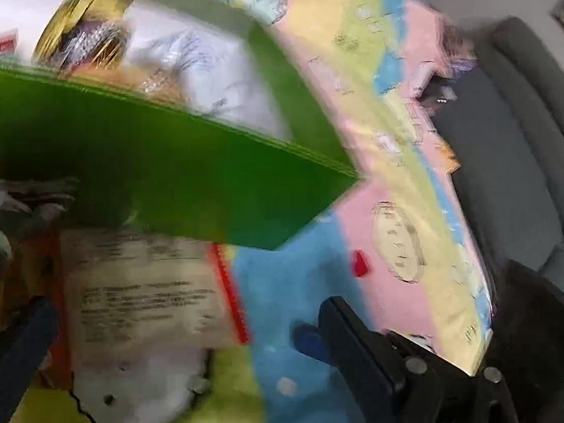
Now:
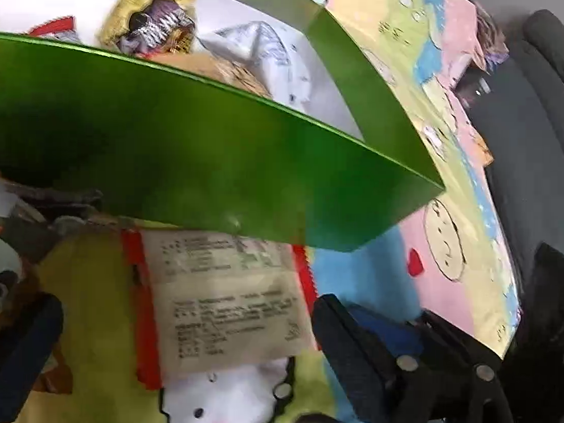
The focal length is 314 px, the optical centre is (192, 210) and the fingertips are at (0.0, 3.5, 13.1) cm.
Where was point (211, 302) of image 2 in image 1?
[117, 290]
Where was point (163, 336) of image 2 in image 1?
[72, 321]
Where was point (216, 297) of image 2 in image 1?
[122, 285]
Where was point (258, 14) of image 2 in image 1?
[195, 26]
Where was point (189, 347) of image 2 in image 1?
[95, 332]
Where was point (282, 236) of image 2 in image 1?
[203, 234]
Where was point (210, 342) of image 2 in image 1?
[115, 327]
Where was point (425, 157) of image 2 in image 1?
[341, 152]
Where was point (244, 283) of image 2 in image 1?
[150, 273]
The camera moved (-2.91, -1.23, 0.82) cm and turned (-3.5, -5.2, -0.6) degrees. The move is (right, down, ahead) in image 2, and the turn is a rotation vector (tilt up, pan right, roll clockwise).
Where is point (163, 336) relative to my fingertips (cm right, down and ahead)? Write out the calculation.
In image 1: (72, 321)
Lens distortion: too large to triangulate
Depth ≈ 11.7 cm
Right of the camera ≈ -1.2 cm
Down from the camera ≈ 5.0 cm
Offset = (right, down, depth) - fingertips = (-1.2, 5.0, 11.7) - (0.0, 3.5, 13.1) = (-1.2, 1.5, -1.4) cm
Is that point where the fingertips would close? maybe
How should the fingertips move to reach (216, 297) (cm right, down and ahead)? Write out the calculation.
In image 1: (122, 285)
Lens distortion: small
Corrected for the turn = (122, 285) rotated by (3.5, 5.2, 0.6) degrees = (151, 263)
Disparity in x = 151 - 216 = -65 px
Pixels from centre = 151 - 192 = -41 px
Depth = (focal length × move right - pixels from centre × move ahead) / disparity = (314 × (-2.91) - (-41) × 0.82) / (-65) = (-913.74 - (-33.62)) / (-65) = -880.12 / (-65) = 13.5 cm
Right of the camera ≈ 1.1 cm
Down from the camera ≈ 3.9 cm
Offset = (right, down, depth) - fingertips = (1.1, 3.9, 13.5) - (0.0, 3.5, 13.1) = (1.1, 0.4, 0.4) cm
Is that point where the fingertips would close? yes
